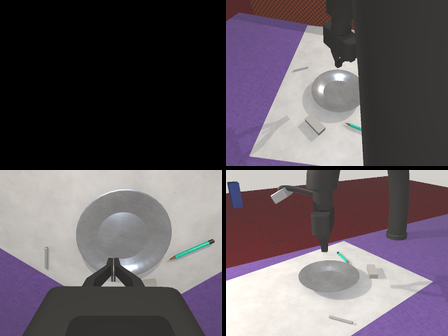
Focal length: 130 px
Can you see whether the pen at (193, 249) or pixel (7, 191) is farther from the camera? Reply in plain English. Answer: Of the two, the pen at (193, 249) and pixel (7, 191), the farther is the pen at (193, 249).
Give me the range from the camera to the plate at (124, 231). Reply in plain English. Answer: The camera's distance to the plate at (124, 231) comes out to 25.6cm.
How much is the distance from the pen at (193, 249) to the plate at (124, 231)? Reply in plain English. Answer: The distance from the pen at (193, 249) to the plate at (124, 231) is 15.1cm.
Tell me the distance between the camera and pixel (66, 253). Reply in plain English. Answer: From the lens, pixel (66, 253) is about 28.9cm away.
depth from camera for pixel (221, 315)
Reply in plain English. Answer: The z-distance from the camera to pixel (221, 315) is 39.3cm.
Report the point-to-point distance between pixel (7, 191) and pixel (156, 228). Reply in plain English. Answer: In the real scene, pixel (7, 191) and pixel (156, 228) are separated by 27.7cm, point to point.
